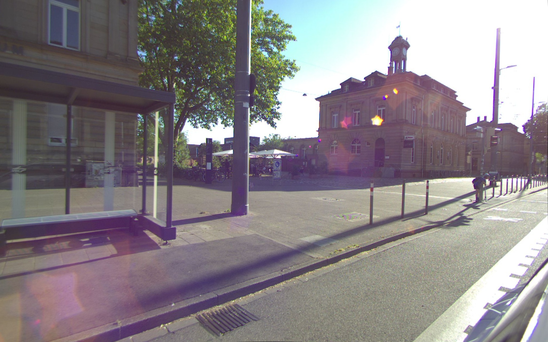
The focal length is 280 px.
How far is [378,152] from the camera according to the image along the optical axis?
3353cm

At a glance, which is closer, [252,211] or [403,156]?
[252,211]

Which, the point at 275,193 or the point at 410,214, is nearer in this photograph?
the point at 410,214

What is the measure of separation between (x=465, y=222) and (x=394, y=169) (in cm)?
2313

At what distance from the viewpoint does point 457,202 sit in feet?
40.0

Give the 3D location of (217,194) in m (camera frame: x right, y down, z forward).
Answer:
(-2.12, 1.02, 11.31)

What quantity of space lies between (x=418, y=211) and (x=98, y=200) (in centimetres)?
1032

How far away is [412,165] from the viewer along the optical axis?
32.3 meters

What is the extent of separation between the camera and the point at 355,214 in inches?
318

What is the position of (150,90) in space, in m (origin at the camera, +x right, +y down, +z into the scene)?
(-1.86, -1.15, 4.38)

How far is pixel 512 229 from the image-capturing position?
7069mm

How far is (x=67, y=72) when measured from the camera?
12.2ft

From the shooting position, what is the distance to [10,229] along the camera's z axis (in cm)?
446

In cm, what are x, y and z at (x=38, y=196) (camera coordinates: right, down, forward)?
(-717, 86, 878)

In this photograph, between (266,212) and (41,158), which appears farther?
(41,158)

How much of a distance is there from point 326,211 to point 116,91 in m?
6.32

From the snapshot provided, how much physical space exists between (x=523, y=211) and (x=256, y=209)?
947 centimetres

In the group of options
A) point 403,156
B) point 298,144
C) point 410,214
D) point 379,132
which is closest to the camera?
point 410,214

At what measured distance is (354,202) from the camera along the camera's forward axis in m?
11.1

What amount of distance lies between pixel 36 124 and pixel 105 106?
317 inches

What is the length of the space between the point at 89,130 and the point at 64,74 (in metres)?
9.72

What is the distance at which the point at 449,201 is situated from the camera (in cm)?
1257

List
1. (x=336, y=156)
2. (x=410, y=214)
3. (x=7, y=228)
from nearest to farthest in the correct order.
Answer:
1. (x=7, y=228)
2. (x=410, y=214)
3. (x=336, y=156)
